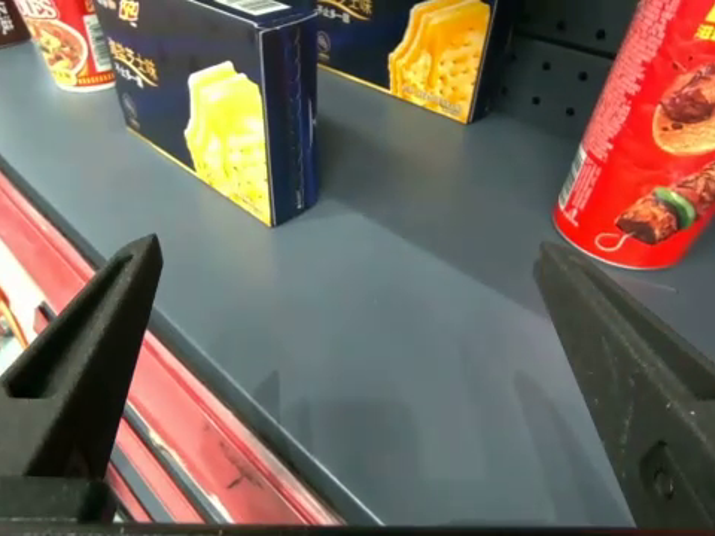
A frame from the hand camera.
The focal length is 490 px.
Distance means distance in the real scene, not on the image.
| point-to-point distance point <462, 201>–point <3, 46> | 45.3 centimetres |
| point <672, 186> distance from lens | 23.5 centimetres |
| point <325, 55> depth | 42.8 centimetres |
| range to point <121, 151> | 32.5 centimetres |
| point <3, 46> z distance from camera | 43.6 centimetres |
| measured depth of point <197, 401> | 19.7 centimetres |
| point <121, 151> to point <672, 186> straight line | 32.1 centimetres |
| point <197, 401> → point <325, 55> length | 33.6 centimetres |
